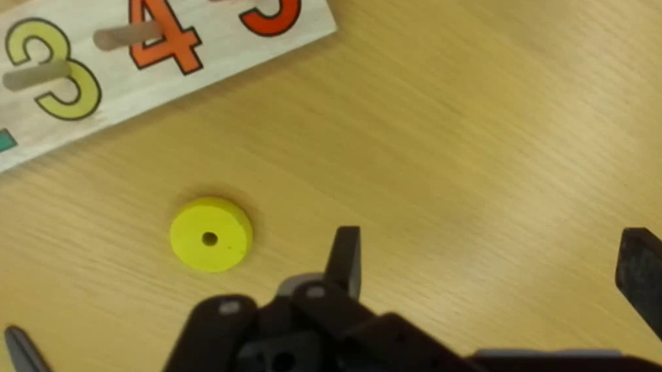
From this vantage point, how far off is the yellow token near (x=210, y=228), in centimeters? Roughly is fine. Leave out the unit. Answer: 22
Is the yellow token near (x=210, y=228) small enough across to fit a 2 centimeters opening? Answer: no
